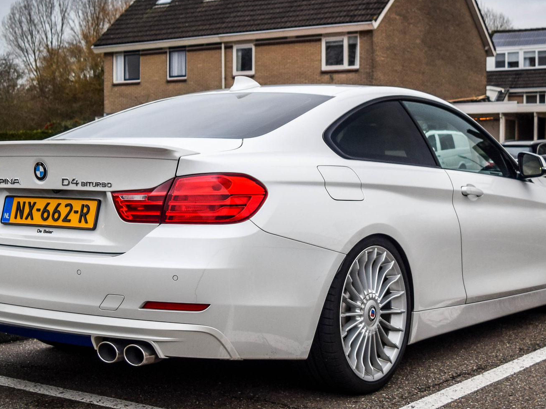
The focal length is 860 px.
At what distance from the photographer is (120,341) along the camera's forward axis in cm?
347

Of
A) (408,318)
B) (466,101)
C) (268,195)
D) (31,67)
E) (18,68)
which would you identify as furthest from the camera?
(31,67)

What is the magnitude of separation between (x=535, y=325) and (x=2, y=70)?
42.2 metres

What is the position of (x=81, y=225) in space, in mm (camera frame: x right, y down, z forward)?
(-801, 88, 3604)

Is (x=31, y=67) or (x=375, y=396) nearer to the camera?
(x=375, y=396)

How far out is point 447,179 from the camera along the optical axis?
4.65 m

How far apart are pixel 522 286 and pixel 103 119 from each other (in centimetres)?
273

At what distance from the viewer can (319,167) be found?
3.82 m

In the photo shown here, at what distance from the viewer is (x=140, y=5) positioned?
125ft

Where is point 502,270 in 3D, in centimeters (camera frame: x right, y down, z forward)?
(136, 39, 504)

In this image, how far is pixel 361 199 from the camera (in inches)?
155

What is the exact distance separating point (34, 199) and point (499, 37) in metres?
53.4

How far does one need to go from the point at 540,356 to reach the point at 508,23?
60.2 meters

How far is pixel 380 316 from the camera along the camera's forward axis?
4082 mm

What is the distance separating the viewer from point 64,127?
1714 inches

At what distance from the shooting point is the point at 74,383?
14.0 feet

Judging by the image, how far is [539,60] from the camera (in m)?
50.3

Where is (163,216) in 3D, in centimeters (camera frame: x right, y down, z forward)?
(-43, 5, 342)

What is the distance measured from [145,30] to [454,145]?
32920 millimetres

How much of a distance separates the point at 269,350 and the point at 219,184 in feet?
2.39

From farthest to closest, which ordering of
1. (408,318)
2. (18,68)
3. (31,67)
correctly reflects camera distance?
(31,67)
(18,68)
(408,318)

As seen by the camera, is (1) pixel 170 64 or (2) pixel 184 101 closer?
(2) pixel 184 101

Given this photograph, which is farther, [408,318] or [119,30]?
[119,30]
